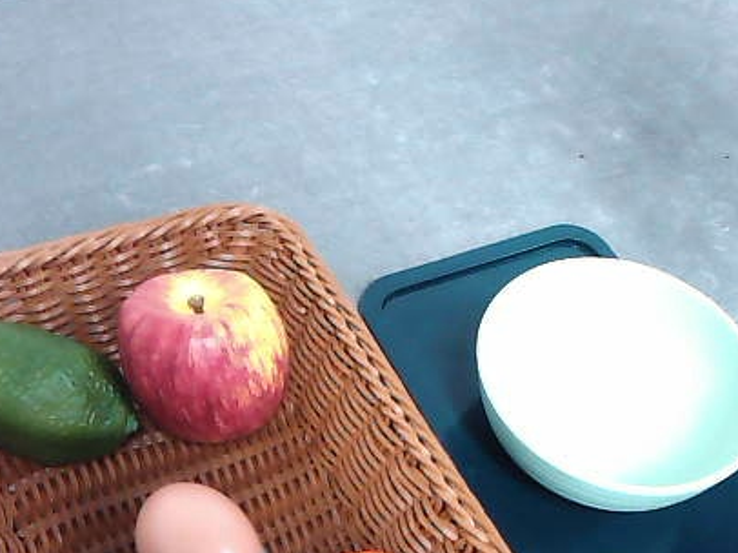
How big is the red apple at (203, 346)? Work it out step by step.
Actual span ≈ 7.5 cm
Opposite edges: (203, 270), (203, 441)
Apparent span = 441 − 270 = 171 px
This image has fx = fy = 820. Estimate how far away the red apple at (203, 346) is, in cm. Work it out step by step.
Depth = focal length × actual span ÷ apparent span = 820 × 7.5 ÷ 171 = 36.0 cm
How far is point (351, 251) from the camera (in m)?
0.49
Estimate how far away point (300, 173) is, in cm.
52.1
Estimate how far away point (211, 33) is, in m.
0.59
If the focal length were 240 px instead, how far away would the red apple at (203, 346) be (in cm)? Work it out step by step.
Depth = focal length × actual span ÷ apparent span = 240 × 7.5 ÷ 171 = 10.5 cm
